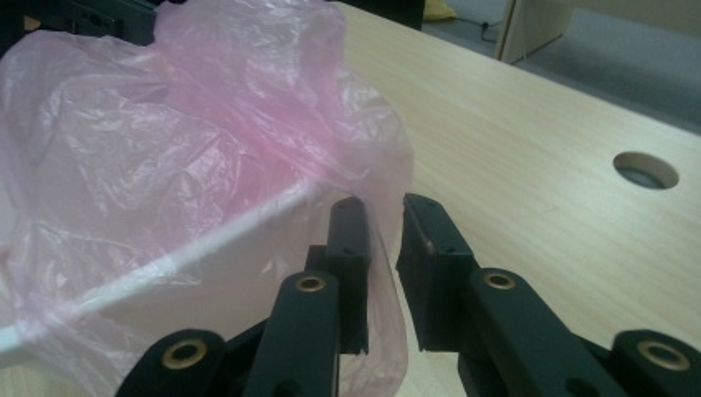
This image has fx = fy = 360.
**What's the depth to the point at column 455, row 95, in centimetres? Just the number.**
41.3

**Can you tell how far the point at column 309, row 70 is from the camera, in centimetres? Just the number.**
13.9

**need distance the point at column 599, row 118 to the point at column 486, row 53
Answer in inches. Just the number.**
63.4

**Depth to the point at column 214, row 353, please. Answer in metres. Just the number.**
0.055

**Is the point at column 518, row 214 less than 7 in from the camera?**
No

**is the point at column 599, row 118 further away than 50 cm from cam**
No

